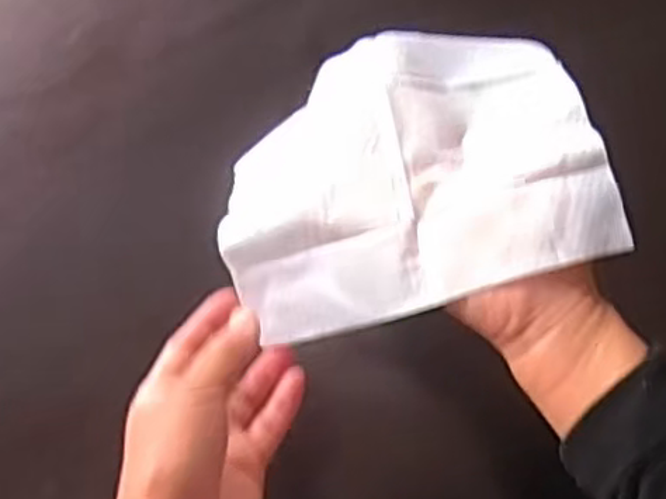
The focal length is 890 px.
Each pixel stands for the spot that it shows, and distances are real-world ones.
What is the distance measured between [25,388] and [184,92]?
22.6 centimetres

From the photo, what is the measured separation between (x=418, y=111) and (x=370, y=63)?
0.129 feet

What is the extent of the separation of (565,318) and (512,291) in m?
0.026

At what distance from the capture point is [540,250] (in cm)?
39.8

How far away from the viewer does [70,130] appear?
65.0 cm

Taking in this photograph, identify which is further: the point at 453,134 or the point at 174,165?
the point at 174,165

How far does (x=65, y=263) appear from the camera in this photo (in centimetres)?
62.9

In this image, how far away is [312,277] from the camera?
0.435 metres

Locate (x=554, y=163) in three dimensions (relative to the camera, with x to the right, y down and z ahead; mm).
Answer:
(104, -41, 412)

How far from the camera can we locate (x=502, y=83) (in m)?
0.459

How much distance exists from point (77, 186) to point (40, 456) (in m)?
0.183

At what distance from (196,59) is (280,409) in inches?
12.16

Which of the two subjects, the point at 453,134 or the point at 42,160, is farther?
the point at 42,160

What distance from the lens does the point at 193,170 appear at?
0.641 m

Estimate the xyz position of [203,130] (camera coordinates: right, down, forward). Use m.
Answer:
(-0.091, -0.086, 0.644)

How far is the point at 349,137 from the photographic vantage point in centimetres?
44.1

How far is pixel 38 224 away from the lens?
2.094 feet

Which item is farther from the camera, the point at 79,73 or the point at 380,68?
the point at 79,73

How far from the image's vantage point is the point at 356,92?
45.2 cm

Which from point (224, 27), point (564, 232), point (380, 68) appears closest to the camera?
point (564, 232)

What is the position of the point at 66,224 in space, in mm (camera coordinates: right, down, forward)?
(-182, -19, 638)

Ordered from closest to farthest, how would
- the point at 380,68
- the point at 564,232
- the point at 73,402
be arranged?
the point at 564,232 → the point at 380,68 → the point at 73,402

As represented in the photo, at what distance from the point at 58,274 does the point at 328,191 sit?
10.60 inches
